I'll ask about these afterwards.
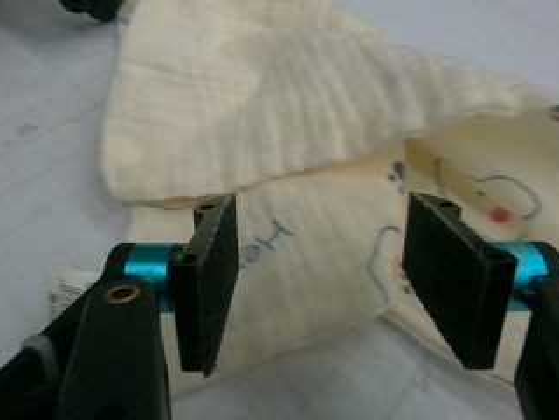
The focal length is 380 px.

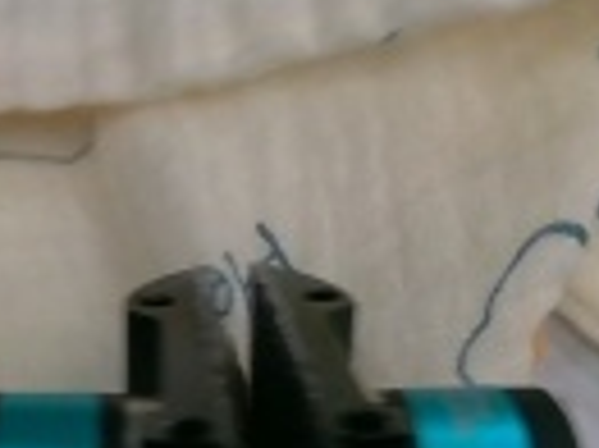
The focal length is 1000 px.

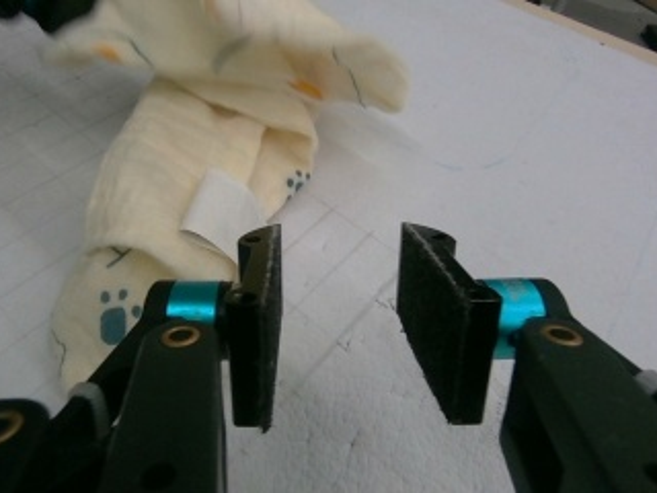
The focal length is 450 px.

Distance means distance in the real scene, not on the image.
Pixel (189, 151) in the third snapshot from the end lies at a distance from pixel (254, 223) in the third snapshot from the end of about 5.4 centimeters.
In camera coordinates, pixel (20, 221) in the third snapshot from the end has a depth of 14.3 centimeters.
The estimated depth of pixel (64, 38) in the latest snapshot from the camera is 15.6 centimeters.
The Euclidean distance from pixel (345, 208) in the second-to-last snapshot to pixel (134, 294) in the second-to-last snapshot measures 3.5 centimeters.
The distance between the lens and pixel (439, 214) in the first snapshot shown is 8.4 centimeters.
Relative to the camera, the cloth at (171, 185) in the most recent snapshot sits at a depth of 15.2 centimeters.
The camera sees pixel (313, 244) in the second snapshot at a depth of 11.7 centimeters.
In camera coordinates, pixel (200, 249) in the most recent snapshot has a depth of 13.9 centimeters.
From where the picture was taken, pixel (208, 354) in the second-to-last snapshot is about 8.9 centimeters away.
